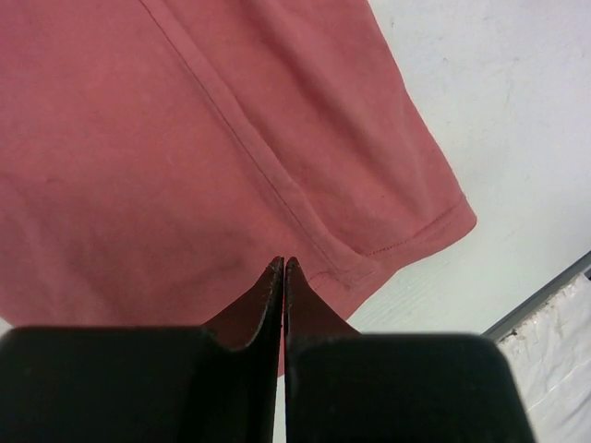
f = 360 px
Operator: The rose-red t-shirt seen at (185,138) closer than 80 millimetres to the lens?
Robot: Nope
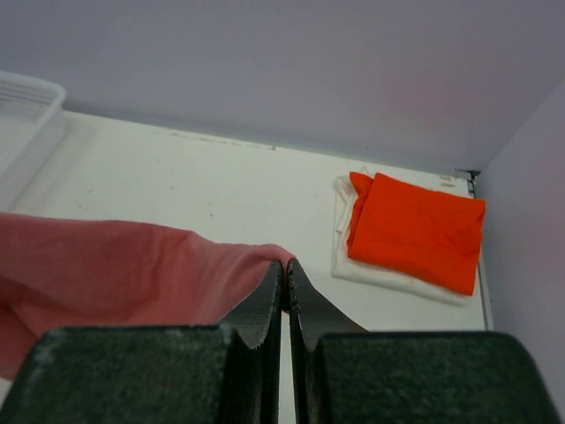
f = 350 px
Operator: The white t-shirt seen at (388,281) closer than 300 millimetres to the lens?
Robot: Nope
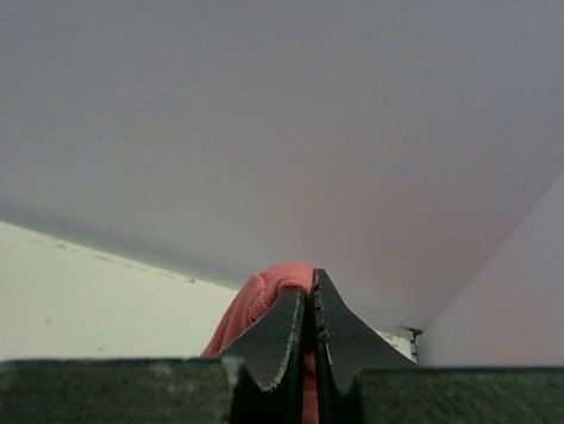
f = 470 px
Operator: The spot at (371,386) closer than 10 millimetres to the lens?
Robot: Nope
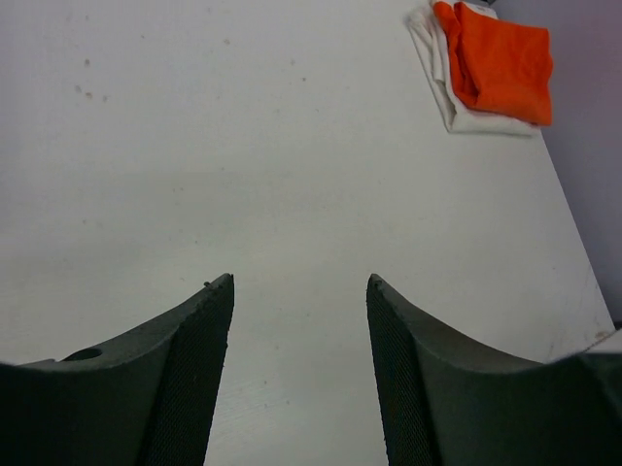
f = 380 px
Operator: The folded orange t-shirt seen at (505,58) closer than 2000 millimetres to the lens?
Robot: Yep
